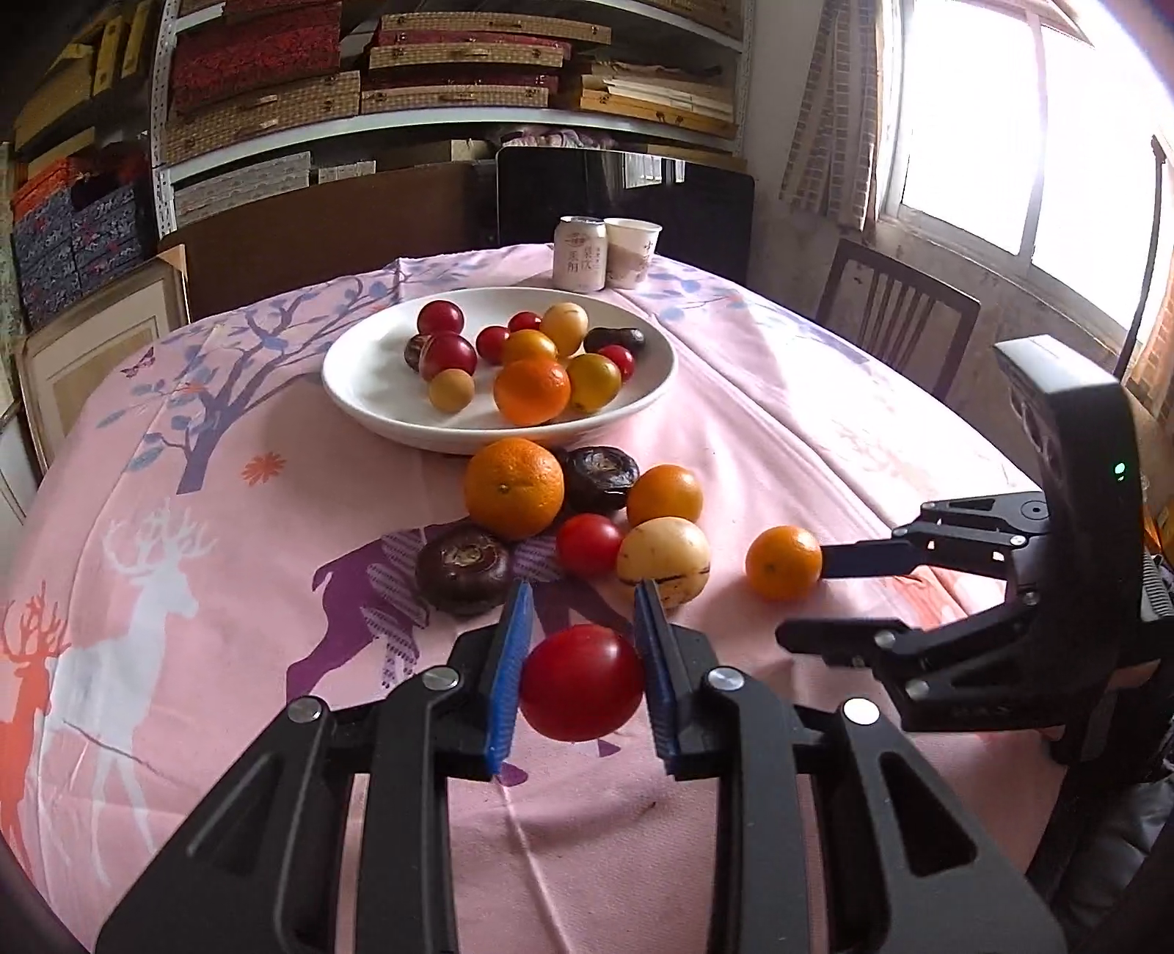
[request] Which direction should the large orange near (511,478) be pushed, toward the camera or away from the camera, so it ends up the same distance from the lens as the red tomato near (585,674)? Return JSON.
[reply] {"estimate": "toward the camera"}
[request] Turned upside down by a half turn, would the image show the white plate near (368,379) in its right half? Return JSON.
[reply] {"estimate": "yes"}
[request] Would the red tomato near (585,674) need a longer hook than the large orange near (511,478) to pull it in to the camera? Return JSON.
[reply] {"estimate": "no"}
